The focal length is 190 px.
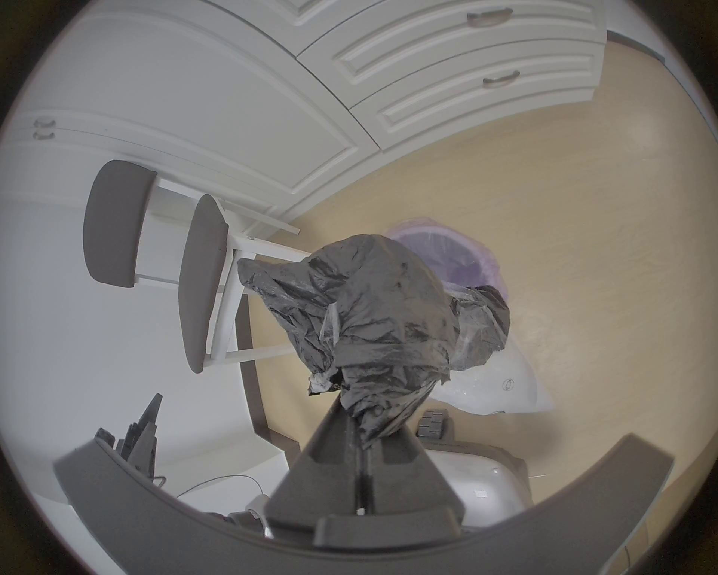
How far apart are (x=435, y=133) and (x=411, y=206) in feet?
0.835

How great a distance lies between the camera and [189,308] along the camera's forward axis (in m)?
0.387

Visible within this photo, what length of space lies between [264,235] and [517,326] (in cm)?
109.3

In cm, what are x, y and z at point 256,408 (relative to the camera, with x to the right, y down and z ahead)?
(-56.7, 66.6, 89.5)

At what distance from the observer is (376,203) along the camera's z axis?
24.53 inches

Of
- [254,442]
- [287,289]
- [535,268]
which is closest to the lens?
[287,289]

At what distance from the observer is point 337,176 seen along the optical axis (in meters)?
0.633

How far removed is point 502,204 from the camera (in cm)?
41.0

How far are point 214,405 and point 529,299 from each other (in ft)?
4.280

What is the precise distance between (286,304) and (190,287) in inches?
18.72

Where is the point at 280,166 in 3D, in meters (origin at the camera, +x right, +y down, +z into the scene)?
(-0.247, -0.383, 0.525)

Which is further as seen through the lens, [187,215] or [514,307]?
[187,215]

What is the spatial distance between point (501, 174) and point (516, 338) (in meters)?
0.434

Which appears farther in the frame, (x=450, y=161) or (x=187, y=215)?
(x=187, y=215)

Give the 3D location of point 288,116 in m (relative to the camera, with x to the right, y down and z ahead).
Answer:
(-0.171, -0.422, 0.362)

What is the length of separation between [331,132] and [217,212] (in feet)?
1.192

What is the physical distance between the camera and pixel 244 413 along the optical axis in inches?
32.83

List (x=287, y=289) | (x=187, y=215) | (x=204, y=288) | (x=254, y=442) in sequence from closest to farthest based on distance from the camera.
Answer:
1. (x=287, y=289)
2. (x=204, y=288)
3. (x=187, y=215)
4. (x=254, y=442)

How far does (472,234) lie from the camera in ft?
1.494

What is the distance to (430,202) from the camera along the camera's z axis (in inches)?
20.53

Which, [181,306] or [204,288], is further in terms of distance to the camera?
[181,306]

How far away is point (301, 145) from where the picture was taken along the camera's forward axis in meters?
0.465

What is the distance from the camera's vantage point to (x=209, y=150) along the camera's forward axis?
377mm
